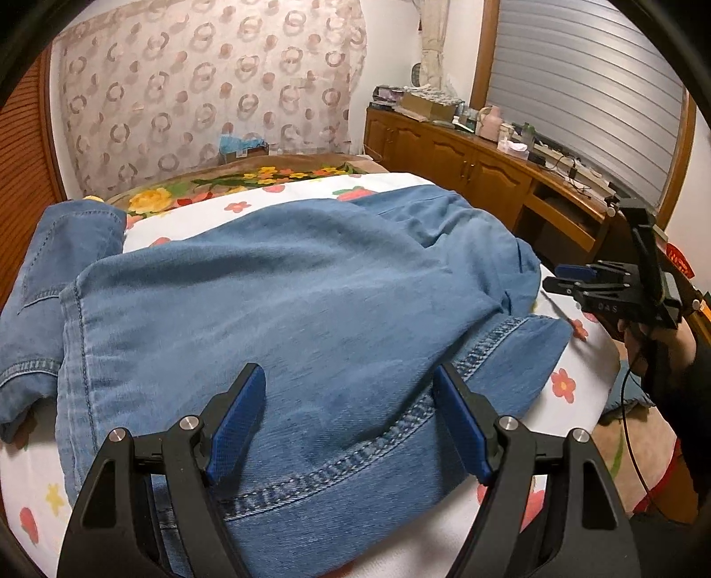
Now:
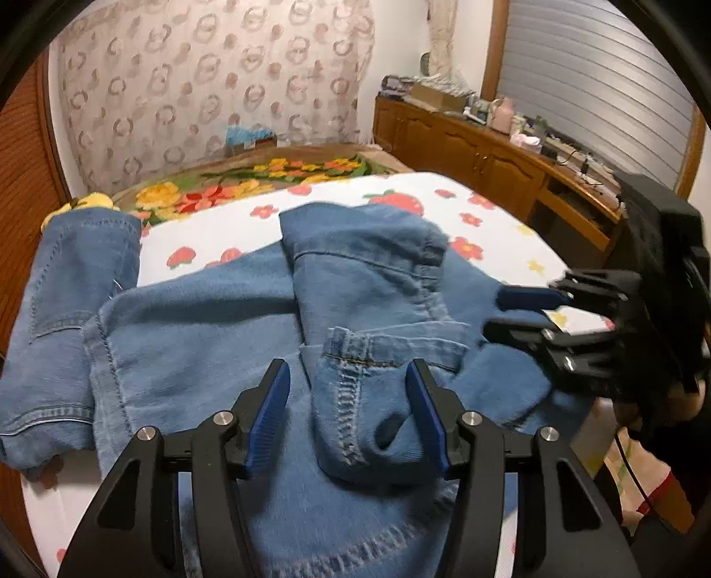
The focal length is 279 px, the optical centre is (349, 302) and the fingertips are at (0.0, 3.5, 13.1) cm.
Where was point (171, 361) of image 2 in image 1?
[135, 320]
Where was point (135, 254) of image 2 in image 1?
[119, 243]
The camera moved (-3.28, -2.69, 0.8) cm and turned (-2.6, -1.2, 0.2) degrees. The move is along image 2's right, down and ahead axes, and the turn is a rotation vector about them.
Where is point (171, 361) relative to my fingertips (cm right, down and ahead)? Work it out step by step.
Match in image 1: (135, 320)
Lens distortion: too large to triangulate
Depth by eye ≈ 12.8 cm
Right of the camera ≈ -9.8 cm
Down from the camera ≈ 3.2 cm
From the fingertips = (right, down, depth) - fingertips = (-9.8, 3.2, 12.8) - (0.0, 3.5, 13.1) = (-9.8, -0.3, -0.3) cm
If I closed now, would that point be between the fingertips? no
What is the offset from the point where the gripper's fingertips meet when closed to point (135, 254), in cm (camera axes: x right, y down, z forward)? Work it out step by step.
Match in image 1: (119, 243)
Lens distortion: too large to triangulate
Depth by eye ≈ 21.8 cm
Right of the camera ≈ -21.7 cm
Down from the camera ≈ -4.9 cm
From the fingertips = (right, down, depth) - fingertips = (-21.7, -4.9, 21.8) - (0.0, 3.5, 13.1) = (-21.7, -8.4, 8.7) cm
If I closed now, would that point be between the fingertips? no
